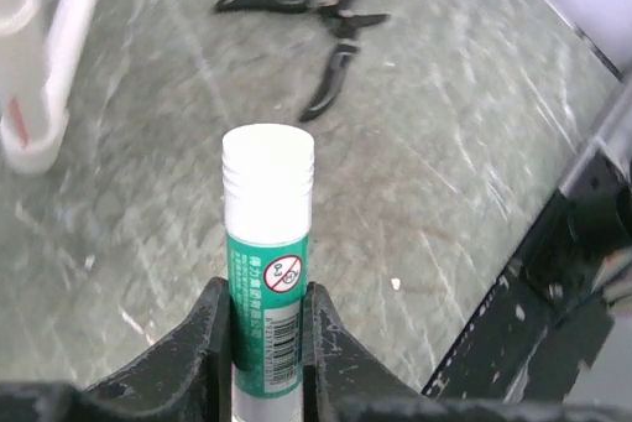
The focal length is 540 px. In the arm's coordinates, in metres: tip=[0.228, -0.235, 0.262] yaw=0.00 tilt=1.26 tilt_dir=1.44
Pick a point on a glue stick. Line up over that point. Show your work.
Glue stick: pixel (267, 150)
Spot straight below the gripper: (276, 291)
Error right in the picture ≈ -0.017 m
Error up in the picture ≈ 0.017 m
Picture right, in the arm's axes = (cos(yaw), sin(yaw)) = (cos(0.00), sin(0.00)) = (1.000, 0.000)
Picture up, in the arm's axes = (-sin(yaw), cos(yaw)) = (0.000, 1.000)
Move = error right × picture right + error up × picture up = -0.017 × (1.000, 0.000) + 0.017 × (0.000, 1.000) = (-0.017, 0.017) m
Target = tip + move = (0.228, -0.235) + (-0.017, 0.017) = (0.211, -0.218) m
Length of the move = √((-0.017)² + 0.017²) = 0.024 m
Lined up before the move (within 0.02 m)? 0.024 ≥ 0.02, so no
